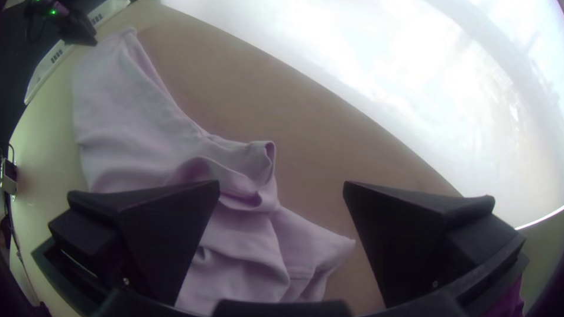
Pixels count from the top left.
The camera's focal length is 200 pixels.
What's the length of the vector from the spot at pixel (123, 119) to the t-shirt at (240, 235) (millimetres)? 225 millimetres
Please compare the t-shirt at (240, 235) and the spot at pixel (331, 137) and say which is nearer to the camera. the t-shirt at (240, 235)
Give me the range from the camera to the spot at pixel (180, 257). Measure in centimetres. 7.0 centimetres
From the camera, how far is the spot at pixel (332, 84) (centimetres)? 40.9 centimetres
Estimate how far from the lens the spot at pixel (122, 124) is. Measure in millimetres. 215 millimetres
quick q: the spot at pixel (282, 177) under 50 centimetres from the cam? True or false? true
